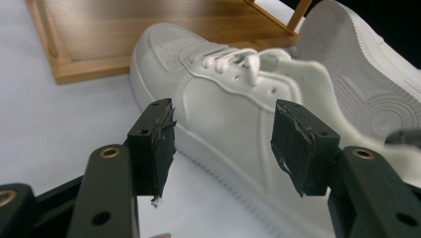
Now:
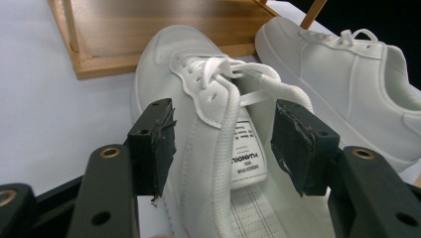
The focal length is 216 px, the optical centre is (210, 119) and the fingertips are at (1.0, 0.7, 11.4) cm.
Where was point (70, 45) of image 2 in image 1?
[49, 49]
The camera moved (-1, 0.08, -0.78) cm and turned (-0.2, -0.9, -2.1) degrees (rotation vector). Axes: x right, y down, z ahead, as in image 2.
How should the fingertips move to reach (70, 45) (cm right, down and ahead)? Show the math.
In image 1: (49, 49)
Lens distortion: small, but the point shifts too little to triangulate reliably
Depth by eye ≈ 23.5 cm
Right of the camera ≈ -15.3 cm
Down from the camera ≈ -8.2 cm
From the fingertips = (right, down, depth) - fingertips = (-15.3, -8.2, 23.5) - (1.0, 0.7, 11.4) = (-16.3, -8.9, 12.1) cm
If I closed now, would that point be between the fingertips? no
